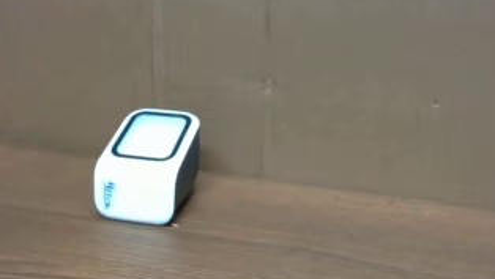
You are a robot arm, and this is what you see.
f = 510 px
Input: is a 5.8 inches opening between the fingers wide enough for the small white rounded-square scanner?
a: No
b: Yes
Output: b
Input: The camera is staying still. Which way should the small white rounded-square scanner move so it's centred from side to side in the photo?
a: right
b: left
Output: a
